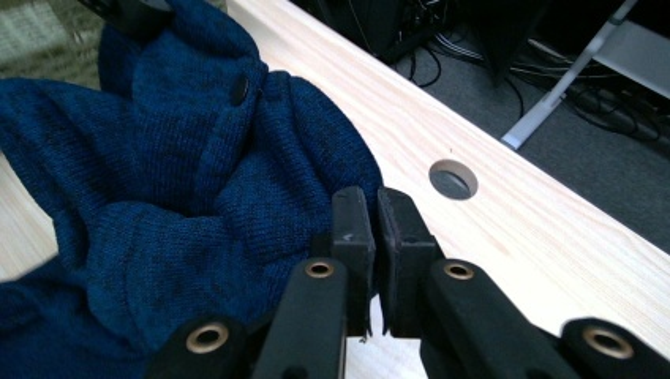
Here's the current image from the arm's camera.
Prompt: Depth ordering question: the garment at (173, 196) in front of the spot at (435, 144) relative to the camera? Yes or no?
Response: yes

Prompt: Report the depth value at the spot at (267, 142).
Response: 121 mm

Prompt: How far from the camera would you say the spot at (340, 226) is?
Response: 82 mm

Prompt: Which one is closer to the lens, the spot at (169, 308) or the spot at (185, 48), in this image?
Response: the spot at (169, 308)

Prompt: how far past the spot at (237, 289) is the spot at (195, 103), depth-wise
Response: 28 mm

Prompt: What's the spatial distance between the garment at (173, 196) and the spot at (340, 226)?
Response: 77 mm

